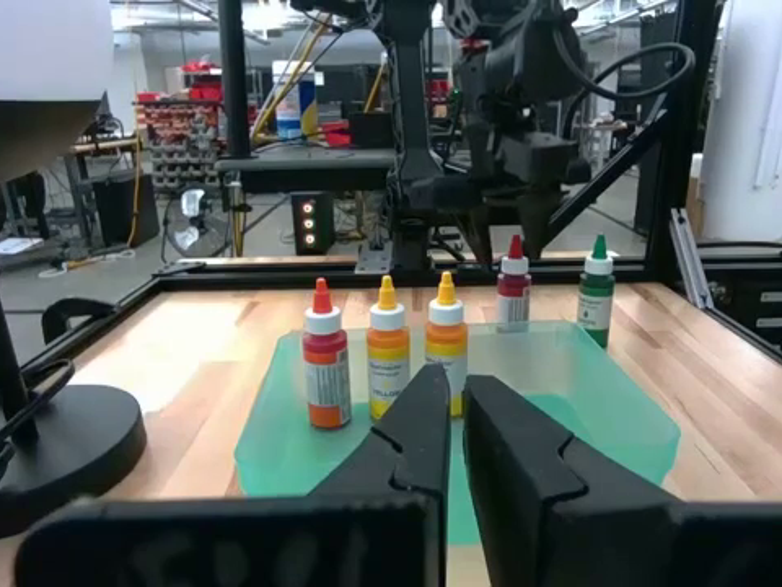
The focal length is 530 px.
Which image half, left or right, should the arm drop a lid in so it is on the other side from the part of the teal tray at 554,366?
left

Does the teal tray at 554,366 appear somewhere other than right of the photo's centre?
no

